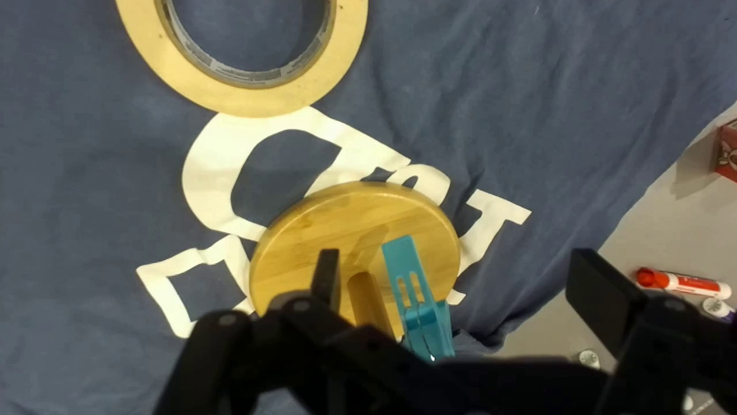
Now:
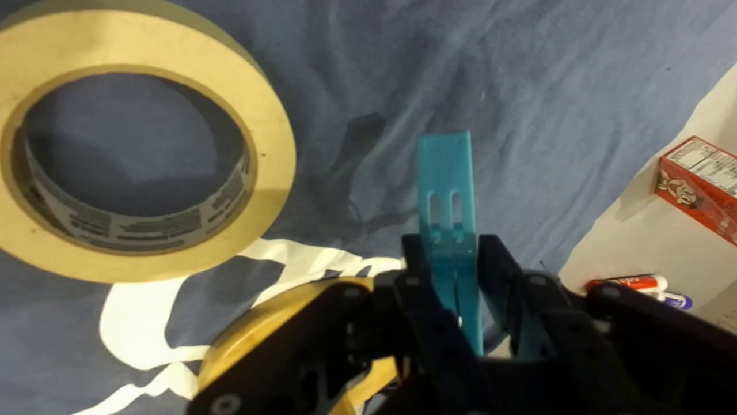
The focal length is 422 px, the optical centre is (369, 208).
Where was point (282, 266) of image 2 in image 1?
[339, 149]
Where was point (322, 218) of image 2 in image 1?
[380, 108]
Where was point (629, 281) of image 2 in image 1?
[686, 278]
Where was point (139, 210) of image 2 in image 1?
[234, 61]
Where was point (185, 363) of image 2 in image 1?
[242, 240]
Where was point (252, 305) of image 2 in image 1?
[305, 193]
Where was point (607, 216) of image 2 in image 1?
[661, 186]
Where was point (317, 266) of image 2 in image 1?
[370, 160]
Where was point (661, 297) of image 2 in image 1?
[723, 309]
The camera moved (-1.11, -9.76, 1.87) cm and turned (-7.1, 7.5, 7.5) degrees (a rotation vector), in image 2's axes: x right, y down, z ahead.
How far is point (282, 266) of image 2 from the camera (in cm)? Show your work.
Same point in image 1: (339, 149)
Lens distortion: small
Without the rotation = (339, 149) rotated by (7.1, -7.5, -7.5) degrees = (270, 101)
Parallax in y = 101 - 266 = -165 px
Pixels from centre = 101 - 208 = -107 px
Depth = (focal length * move down - pixels from centre * move ahead) / parallax = (422 * (-9.76) - (-107) * 1.87) / (-165) = (-4118.72 - (-200.09)) / (-165) = -3918.63 / (-165) = 23.7 cm
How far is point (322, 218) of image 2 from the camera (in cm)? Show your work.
Same point in image 1: (380, 108)
Lens distortion: small
Without the rotation = (380, 108) rotated by (7.1, -7.5, -7.5) degrees = (307, 53)
Parallax in y = 53 - 218 = -165 px
Pixels from centre = 53 - 208 = -155 px
Depth = (focal length * move down - pixels from centre * move ahead) / parallax = (422 * (-9.76) - (-155) * 1.87) / (-165) = (-4118.72 - (-289.85)) / (-165) = -3828.87 / (-165) = 23.2 cm
